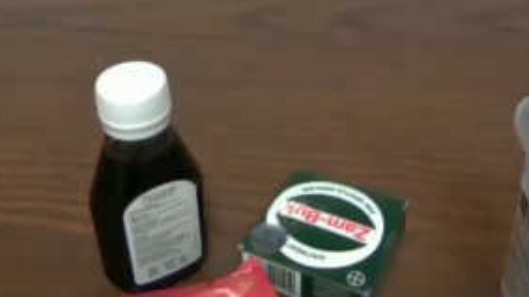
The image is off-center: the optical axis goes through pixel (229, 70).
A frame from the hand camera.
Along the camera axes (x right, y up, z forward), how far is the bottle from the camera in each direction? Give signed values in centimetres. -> -3.7, -5.2, 25.7
